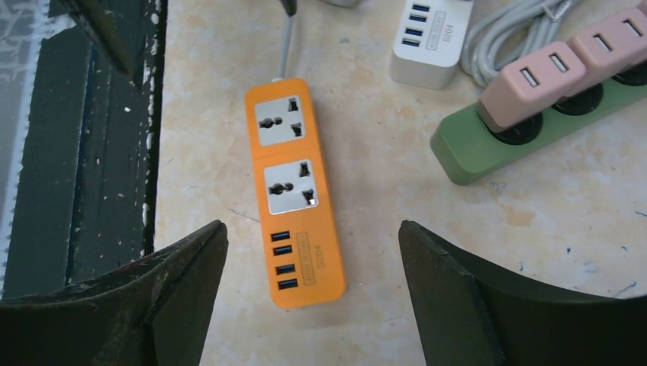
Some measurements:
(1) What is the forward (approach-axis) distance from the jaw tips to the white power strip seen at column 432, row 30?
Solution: 163 mm
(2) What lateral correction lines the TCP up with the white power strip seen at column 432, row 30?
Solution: right by 84 mm
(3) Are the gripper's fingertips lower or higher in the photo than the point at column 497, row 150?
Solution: lower
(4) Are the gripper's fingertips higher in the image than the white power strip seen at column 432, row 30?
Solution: no
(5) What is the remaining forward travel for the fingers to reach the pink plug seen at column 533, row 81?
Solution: 78 mm
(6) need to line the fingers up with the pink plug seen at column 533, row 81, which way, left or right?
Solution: right
